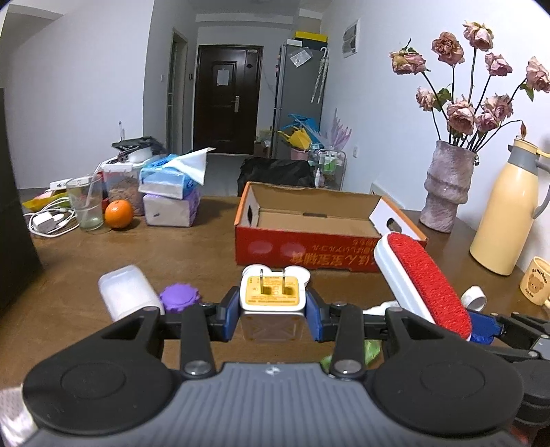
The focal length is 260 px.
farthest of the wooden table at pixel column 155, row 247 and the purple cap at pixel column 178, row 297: the wooden table
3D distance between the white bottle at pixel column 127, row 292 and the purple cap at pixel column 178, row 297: 6.6 centimeters
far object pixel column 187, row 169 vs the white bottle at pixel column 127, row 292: pixel column 187, row 169
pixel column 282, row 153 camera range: 300.3 centimeters
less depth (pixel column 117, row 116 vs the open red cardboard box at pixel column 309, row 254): the open red cardboard box at pixel column 309, row 254
